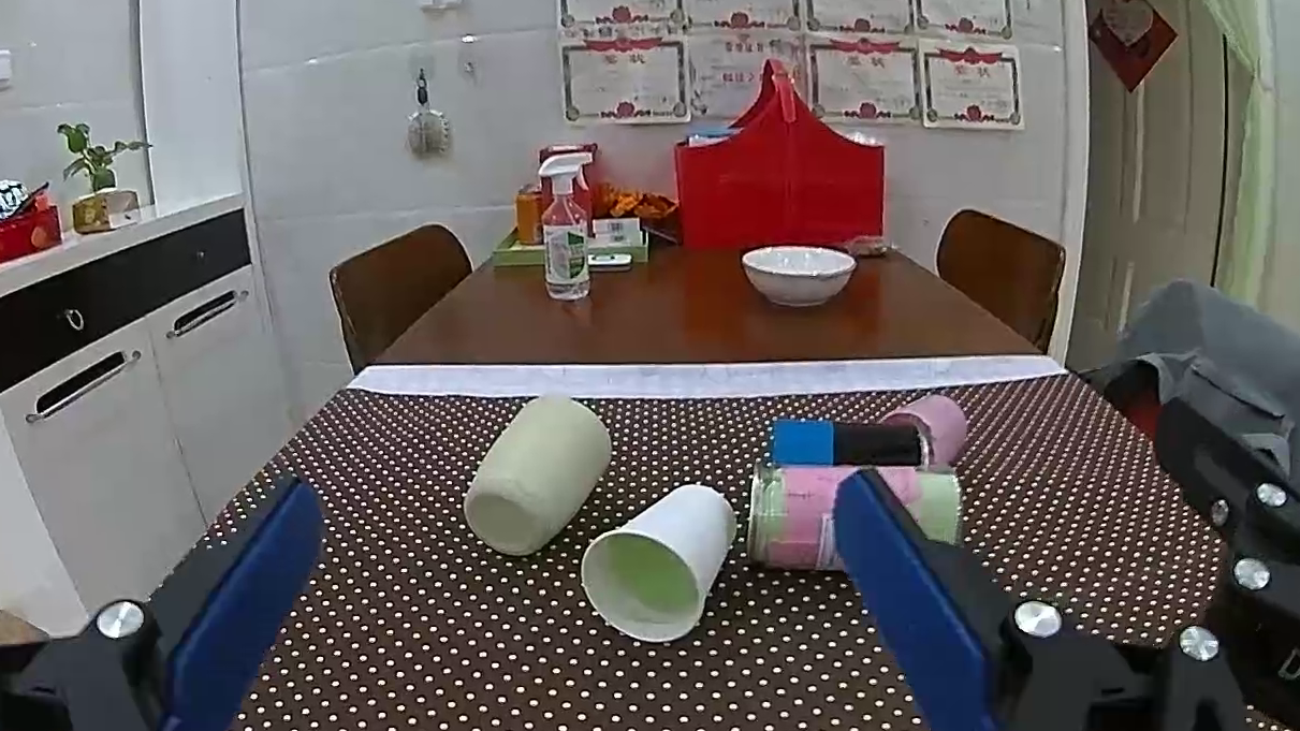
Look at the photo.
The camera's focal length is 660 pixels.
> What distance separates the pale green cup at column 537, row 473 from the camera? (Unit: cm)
The depth is 40.6 centimetres.
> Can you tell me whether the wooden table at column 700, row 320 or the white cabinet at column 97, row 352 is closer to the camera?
Going with the wooden table.
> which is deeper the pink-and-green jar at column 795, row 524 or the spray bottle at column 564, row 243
The spray bottle is farther.
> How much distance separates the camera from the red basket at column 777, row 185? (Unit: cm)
121.8 centimetres, roughly.
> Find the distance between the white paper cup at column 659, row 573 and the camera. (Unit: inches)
Estimated at 13.8 inches.
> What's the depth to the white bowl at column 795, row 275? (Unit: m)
I'd say 0.859 metres.
